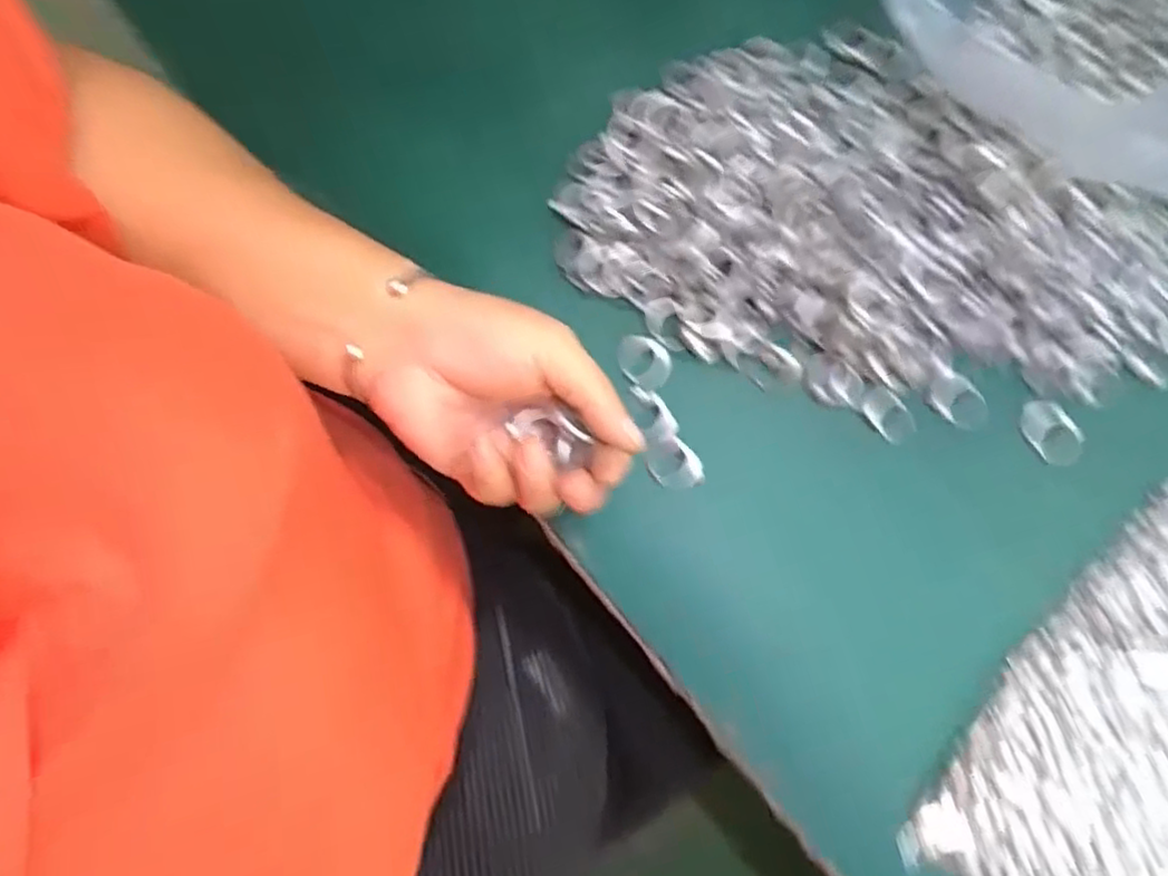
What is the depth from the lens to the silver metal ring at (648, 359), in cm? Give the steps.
Edges: (645, 334), (645, 391)
True size parallel to the image plane: about 2.8 cm
Apparent size = 391 - 334 = 57 px
Focal length: about 730 px
Distance = focal length * true size / apparent size = 730 * 2.8 / 57 = 35.9 cm
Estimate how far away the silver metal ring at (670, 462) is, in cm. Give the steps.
Edges: (643, 461), (701, 461)
True size parallel to the image plane: about 2.8 cm
Apparent size = 701 - 643 = 58 px
Distance = focal length * true size / apparent size = 730 * 2.8 / 58 = 35.2 cm
